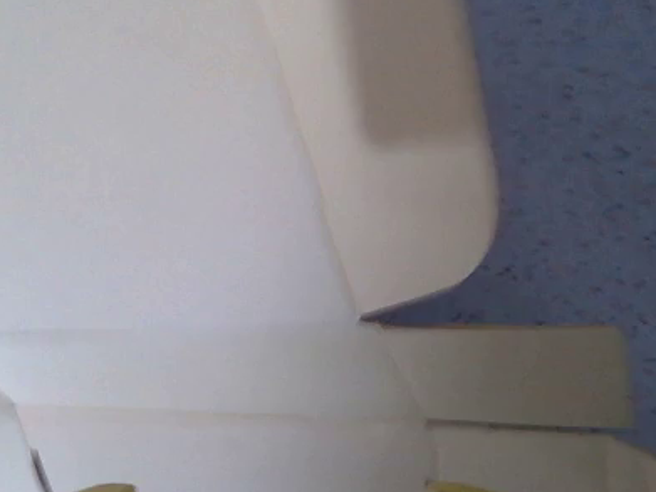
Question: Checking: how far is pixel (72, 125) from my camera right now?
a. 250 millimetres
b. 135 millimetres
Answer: b.

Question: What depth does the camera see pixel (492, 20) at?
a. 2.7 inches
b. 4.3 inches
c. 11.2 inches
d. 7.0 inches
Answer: c.

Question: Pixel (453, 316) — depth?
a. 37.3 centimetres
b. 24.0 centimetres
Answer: b.

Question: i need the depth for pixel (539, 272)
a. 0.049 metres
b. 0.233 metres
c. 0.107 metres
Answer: b.

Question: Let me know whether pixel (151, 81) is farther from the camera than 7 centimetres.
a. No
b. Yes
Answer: b.

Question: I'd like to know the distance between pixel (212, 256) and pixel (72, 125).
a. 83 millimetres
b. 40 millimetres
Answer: b.

